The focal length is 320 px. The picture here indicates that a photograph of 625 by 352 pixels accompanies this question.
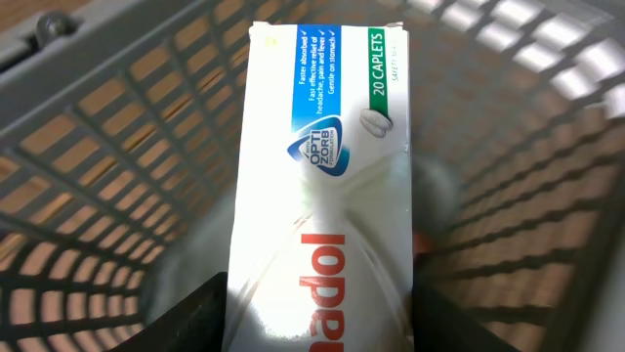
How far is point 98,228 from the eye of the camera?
25.3 cm

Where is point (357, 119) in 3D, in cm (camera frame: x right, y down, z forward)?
(1.2, -1.7, 9.2)

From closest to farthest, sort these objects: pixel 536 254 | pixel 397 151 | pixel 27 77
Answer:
pixel 397 151 → pixel 27 77 → pixel 536 254

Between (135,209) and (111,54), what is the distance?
0.468 feet

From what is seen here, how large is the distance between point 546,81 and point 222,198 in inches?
13.30

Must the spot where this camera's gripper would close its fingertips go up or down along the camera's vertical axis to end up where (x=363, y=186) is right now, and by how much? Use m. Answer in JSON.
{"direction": "up", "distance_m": 0.031}

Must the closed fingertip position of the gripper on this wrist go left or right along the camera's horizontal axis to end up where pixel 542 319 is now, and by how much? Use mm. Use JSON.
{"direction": "right", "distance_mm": 113}

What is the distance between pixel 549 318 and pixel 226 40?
26.9cm

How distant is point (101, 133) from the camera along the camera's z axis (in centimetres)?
20.8

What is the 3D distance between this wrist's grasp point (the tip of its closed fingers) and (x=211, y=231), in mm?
299

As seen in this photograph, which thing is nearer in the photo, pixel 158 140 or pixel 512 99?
pixel 158 140

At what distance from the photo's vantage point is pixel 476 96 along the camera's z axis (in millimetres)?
305

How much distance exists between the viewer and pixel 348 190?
0.292 feet

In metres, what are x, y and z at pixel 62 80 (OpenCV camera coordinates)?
(-0.137, -0.052, 0.170)

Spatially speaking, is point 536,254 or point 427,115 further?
point 427,115

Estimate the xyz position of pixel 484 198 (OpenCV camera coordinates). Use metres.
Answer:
(0.173, 0.022, 0.322)

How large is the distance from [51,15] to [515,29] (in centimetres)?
30.1

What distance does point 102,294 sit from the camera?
279mm

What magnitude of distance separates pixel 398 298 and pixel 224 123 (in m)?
0.260

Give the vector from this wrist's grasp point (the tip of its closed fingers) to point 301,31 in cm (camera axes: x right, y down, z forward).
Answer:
(-0.3, -7.9, 0.4)

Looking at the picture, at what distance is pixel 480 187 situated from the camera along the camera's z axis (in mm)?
341

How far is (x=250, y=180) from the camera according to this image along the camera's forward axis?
90 millimetres

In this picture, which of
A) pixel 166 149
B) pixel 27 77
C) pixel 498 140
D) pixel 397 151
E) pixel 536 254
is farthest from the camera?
pixel 498 140

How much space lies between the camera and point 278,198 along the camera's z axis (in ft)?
0.293

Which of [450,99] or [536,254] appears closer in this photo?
[536,254]

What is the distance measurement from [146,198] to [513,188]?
324 millimetres

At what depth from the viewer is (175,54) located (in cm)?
21.6
